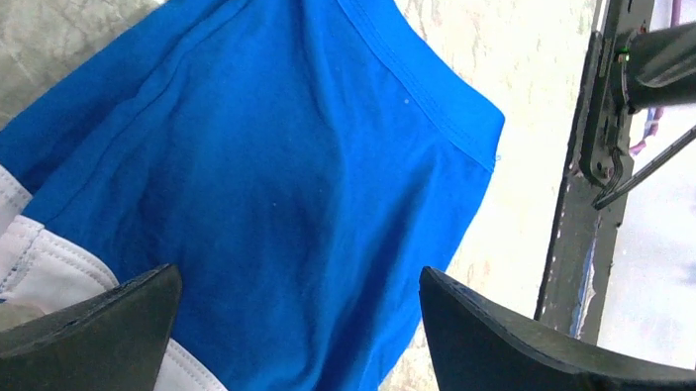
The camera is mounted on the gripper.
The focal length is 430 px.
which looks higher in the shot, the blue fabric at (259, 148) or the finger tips the blue fabric at (259, 148)
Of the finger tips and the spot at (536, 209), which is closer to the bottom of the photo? the finger tips
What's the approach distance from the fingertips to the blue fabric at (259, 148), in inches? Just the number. 1.7
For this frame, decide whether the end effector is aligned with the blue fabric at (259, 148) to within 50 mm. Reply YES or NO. YES
